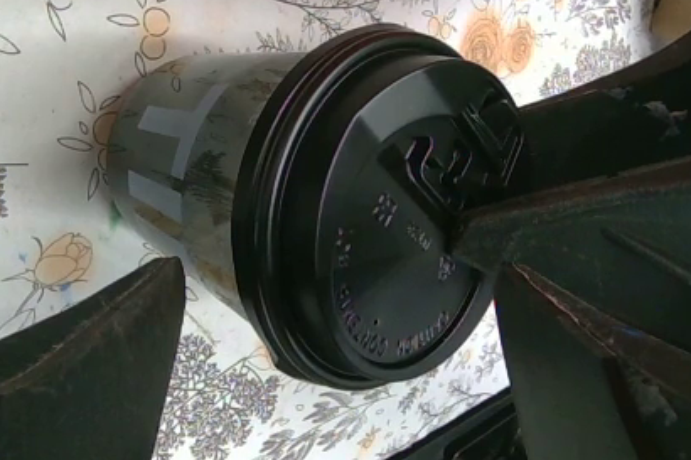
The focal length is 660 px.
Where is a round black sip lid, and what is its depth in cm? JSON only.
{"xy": [386, 135], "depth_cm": 14.3}
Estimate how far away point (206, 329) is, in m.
0.257
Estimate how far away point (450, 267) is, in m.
0.173
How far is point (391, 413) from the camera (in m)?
0.378
